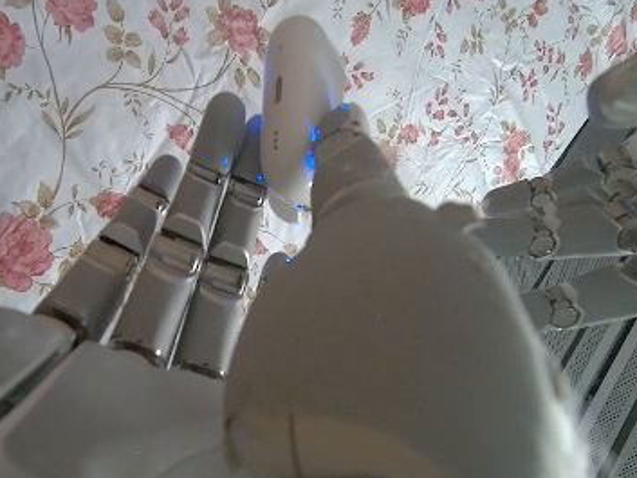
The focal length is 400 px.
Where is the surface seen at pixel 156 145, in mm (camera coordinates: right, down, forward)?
(-216, -116, 513)

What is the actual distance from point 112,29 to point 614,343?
1.543 metres

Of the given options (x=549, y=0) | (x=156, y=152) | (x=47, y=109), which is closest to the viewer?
(x=47, y=109)

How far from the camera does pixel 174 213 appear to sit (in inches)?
4.96

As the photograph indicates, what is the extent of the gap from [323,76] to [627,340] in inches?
61.54

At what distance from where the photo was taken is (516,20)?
884 millimetres

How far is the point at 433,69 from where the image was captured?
30.49 inches

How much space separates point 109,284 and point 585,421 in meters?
1.516

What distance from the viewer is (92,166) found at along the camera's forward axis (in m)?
0.468

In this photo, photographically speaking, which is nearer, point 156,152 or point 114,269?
point 114,269

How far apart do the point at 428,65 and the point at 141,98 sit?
1.633 feet

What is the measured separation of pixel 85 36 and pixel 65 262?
250mm

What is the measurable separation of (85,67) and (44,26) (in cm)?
5.4

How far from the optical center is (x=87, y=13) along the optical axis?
1.446 ft

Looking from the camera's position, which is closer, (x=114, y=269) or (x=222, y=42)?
(x=114, y=269)

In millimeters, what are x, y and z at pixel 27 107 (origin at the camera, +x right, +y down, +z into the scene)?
(-332, -142, 416)

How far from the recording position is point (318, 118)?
0.433 feet

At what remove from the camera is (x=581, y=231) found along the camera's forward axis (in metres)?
0.198

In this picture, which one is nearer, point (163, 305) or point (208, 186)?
point (163, 305)

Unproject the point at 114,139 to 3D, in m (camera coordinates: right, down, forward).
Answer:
(-0.258, -0.117, 0.479)

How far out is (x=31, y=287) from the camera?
0.432 meters

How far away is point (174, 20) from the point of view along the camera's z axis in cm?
49.9

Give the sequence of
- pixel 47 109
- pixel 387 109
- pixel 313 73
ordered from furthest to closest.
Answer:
pixel 387 109 > pixel 47 109 > pixel 313 73
